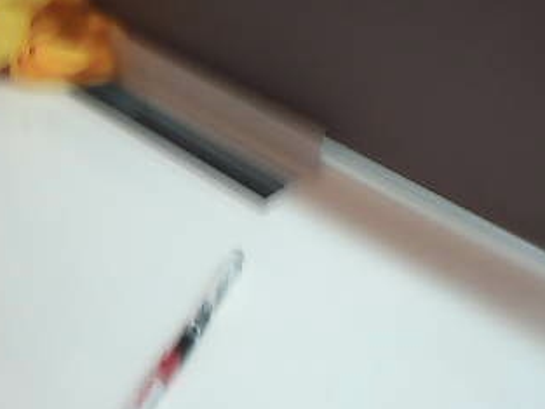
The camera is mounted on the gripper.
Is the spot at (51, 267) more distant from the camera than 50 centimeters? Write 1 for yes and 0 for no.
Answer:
1
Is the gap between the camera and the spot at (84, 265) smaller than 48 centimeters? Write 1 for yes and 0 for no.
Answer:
0
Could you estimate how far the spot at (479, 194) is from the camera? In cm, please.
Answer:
That's 84.2 centimeters.
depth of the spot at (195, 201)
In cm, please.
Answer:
89.1 centimeters.
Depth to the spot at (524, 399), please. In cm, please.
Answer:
Somewhere near 71.5 centimeters.
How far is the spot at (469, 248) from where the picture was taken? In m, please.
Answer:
The depth is 0.881 meters.
